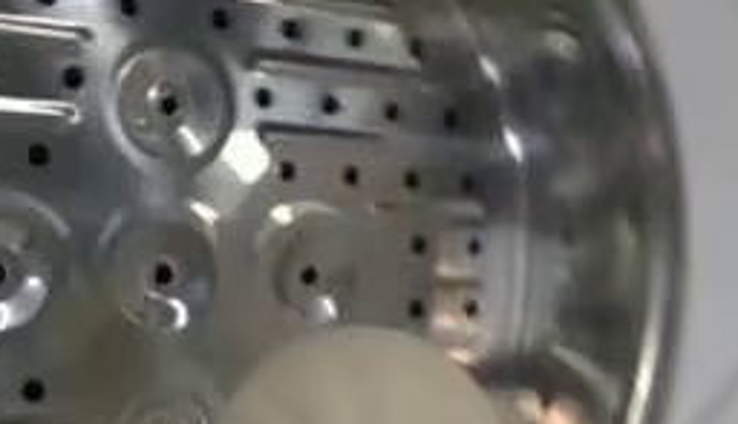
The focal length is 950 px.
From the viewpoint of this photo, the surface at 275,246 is 31 cm away.
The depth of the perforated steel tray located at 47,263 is 27 cm.
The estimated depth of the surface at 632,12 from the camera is 29 cm.
